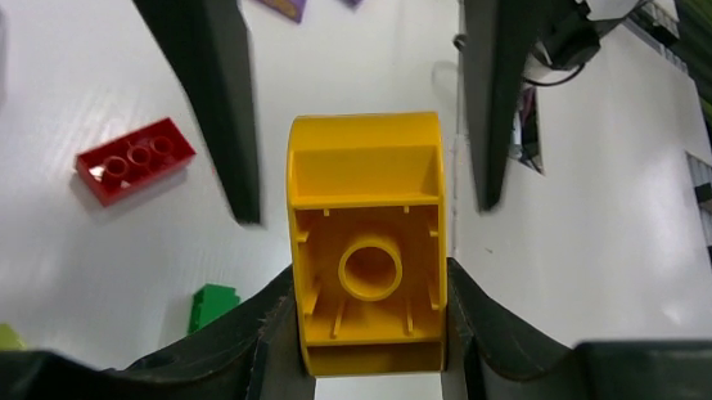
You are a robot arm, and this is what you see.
<question>Measure the width of the yellow lego near 366,183 from the image. Roughly is fine.</question>
<answer>Approx. 32 mm</answer>
<question>Check the length of the yellow lego near 366,183. Roughly is fine.</question>
<answer>Approx. 58 mm</answer>
